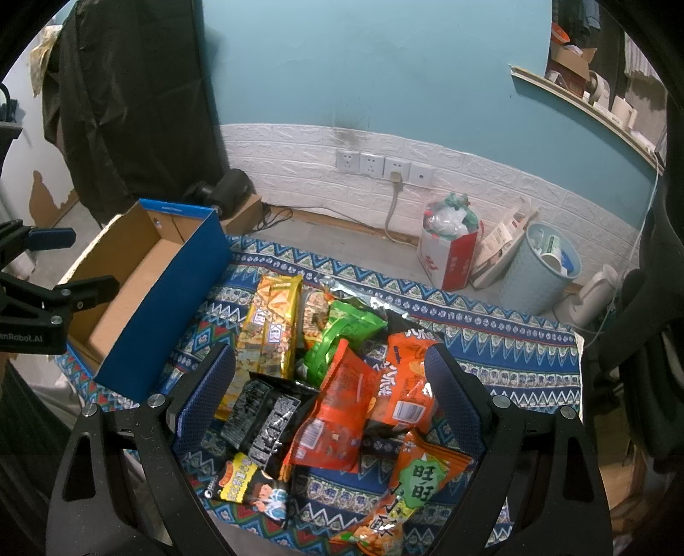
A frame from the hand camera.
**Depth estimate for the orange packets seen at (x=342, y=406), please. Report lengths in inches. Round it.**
10

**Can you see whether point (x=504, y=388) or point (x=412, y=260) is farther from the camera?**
point (x=412, y=260)

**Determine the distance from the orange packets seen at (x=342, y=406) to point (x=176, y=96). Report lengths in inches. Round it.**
39

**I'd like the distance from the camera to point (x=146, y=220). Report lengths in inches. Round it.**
18

